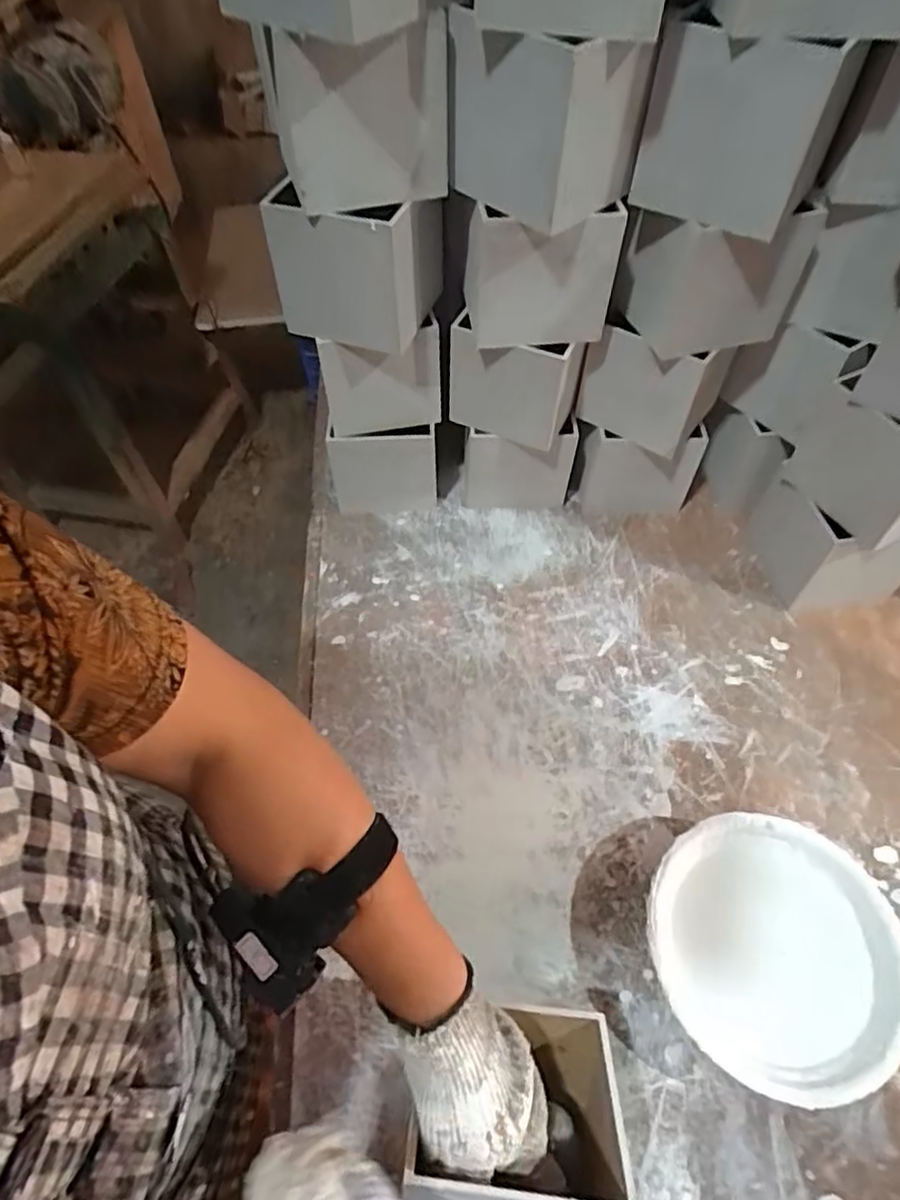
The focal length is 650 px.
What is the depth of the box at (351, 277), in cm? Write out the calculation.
Edges: (271, 263), (443, 263)
Actual size ≈ 14.8 cm
Apparent size = 443 - 271 = 172 px
Distance = focal length · actual size / apparent size = 650 · 14.8 / 172 = 55.9 cm
